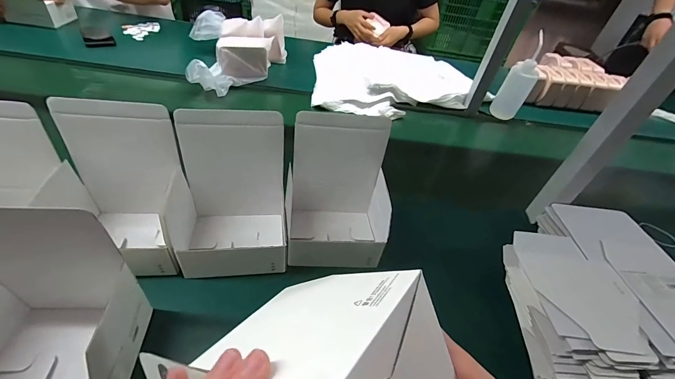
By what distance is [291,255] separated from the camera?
1.634 ft

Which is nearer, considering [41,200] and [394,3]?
[41,200]

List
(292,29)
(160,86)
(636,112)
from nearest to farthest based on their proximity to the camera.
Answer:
(636,112) < (160,86) < (292,29)

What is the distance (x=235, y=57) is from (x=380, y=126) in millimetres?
576

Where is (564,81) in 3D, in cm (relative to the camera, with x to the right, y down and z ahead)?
(72.6, -34.7, 102.2)

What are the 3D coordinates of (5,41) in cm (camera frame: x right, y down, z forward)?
(-142.3, -63.7, 137.1)

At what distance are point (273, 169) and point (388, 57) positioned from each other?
0.828 metres

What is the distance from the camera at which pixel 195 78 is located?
833 mm

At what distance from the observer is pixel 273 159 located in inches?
18.98

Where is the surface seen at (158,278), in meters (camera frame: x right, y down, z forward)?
(-0.251, 0.125, 0.447)

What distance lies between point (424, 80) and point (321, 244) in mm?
769

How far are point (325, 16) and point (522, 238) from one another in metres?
1.282

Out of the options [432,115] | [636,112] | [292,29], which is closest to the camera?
[636,112]

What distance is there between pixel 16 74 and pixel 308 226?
872 millimetres

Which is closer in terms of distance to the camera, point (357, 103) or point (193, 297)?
point (193, 297)

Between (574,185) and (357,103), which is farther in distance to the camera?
(357,103)

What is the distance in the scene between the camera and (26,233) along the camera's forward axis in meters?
0.349

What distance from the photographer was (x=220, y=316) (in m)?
0.445

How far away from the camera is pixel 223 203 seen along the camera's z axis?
532 mm

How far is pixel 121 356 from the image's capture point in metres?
0.341

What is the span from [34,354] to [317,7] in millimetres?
1485

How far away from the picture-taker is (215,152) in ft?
1.529

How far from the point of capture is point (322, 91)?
91.7 centimetres
